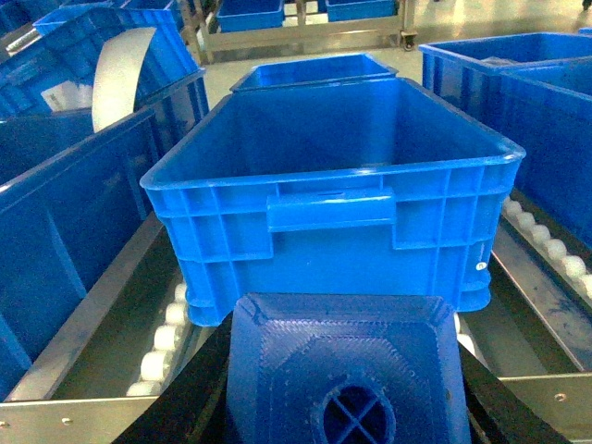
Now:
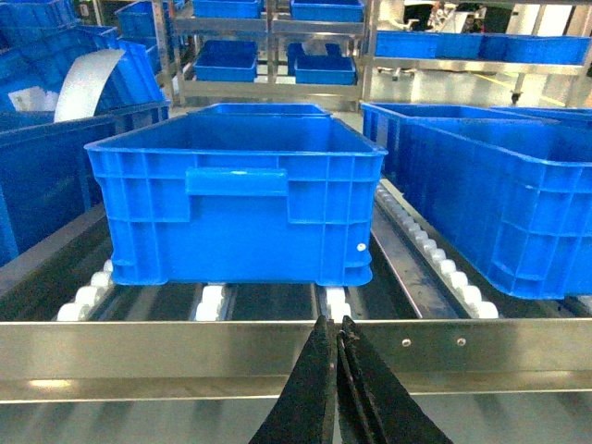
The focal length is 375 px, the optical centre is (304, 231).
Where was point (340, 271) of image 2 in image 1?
[455, 297]
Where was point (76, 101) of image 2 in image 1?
[112, 96]
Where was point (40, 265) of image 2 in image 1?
[110, 305]
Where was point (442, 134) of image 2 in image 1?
[557, 93]
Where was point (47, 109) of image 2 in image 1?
[83, 106]
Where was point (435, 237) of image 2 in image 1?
[539, 216]
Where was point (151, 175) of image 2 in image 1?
[223, 210]
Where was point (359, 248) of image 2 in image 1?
[478, 267]
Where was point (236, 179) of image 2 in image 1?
[330, 210]
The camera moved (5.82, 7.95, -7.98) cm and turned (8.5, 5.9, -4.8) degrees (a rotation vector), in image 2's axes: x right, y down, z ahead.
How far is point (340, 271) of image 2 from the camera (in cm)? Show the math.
Match in image 1: (455, 297)
Lens distortion: small
Corrected for the turn = (455, 297) rotated by (-8.5, -5.9, 4.8) degrees = (408, 364)
Disparity in y = 364 - 271 = 93 px
Pixels from centre = 364 - 231 = 133 px
Depth = (focal length × move down - pixels from centre × move ahead) / disparity = (375 × 7.95 - 133 × (-7.98)) / 93 = (2981.25 - (-1061.34)) / 93 = 4042.59 / 93 = 43.5 cm
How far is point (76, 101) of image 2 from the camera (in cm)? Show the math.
Match in image 1: (112, 96)
Lens distortion: small
Corrected for the turn = (112, 96) rotated by (-8.5, -5.9, 4.8) degrees = (81, 133)
Disparity in y = 133 - 101 = 32 px
Pixels from centre = 133 - 231 = -98 px
Depth = (focal length × move down - pixels from centre × move ahead) / disparity = (375 × 7.95 - (-98) × (-7.98)) / 32 = (2981.25 - 782.04) / 32 = 2199.21 / 32 = 68.7 cm
